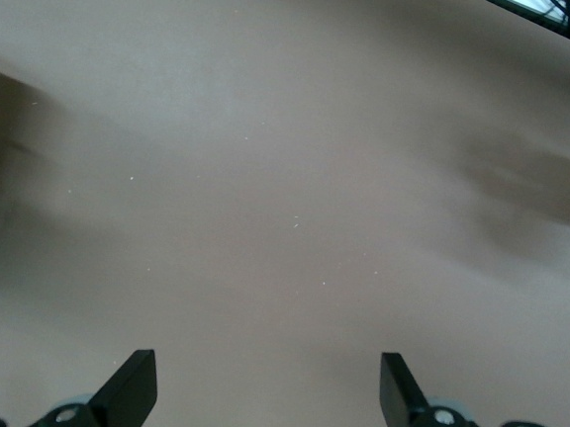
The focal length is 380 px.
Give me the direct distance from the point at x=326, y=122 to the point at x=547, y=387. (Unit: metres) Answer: My estimate is 0.570 metres.
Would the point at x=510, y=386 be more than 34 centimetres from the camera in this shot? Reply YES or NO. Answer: YES
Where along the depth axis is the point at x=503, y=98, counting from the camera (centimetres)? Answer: About 57.6 centimetres from the camera.
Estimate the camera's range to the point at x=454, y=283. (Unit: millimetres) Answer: Depth: 602 millimetres.
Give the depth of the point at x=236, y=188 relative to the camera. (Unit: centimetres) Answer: Around 60.8 centimetres.
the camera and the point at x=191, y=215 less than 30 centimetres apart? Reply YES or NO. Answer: NO
